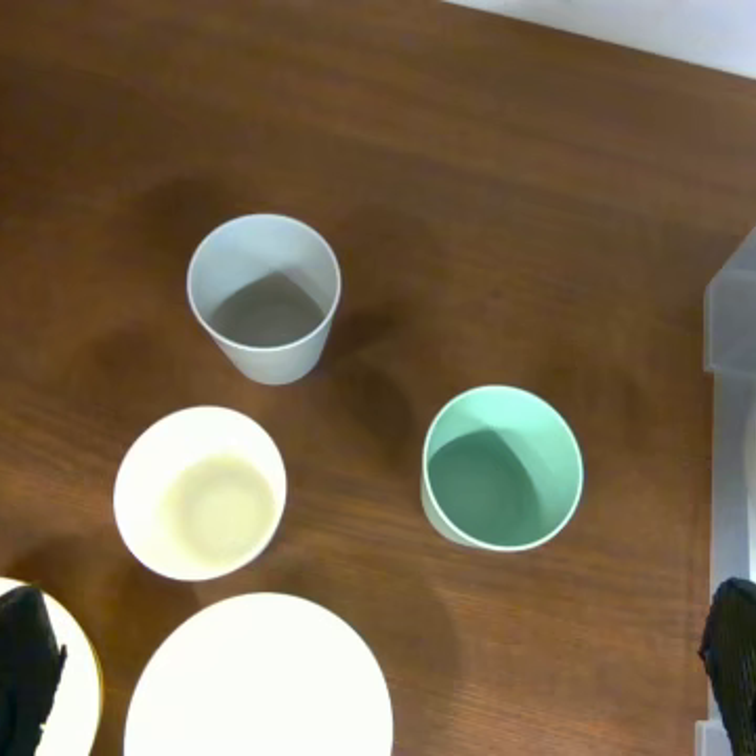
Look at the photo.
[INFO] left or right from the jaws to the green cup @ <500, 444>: right
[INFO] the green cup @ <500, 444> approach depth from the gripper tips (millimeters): 261
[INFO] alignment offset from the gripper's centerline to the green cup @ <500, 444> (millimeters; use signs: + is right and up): [64, -130]
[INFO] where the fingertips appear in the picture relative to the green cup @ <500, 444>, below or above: below
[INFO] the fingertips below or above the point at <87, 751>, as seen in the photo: above
